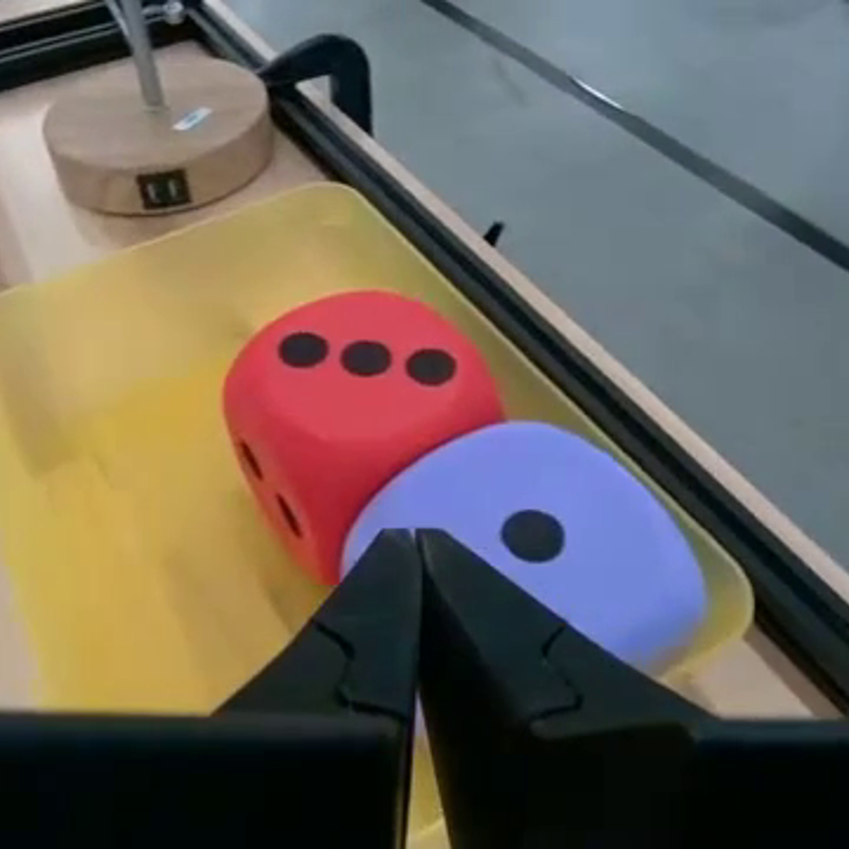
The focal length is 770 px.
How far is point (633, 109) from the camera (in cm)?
213.7
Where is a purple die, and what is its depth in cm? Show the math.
Pixel: (520, 486)
Endpoints: (392, 479), (701, 581)
Size in the image = √((701 - 392)² + (581 - 479)²) = 325 px
Actual size ≈ 8.9 cm
Distance = focal length · actual size / size in the image = 770 · 8.9 / 325 = 21.1 cm
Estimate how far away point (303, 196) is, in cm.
33.5
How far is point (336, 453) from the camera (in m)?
0.235
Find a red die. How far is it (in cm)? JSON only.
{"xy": [357, 385], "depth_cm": 24.8}
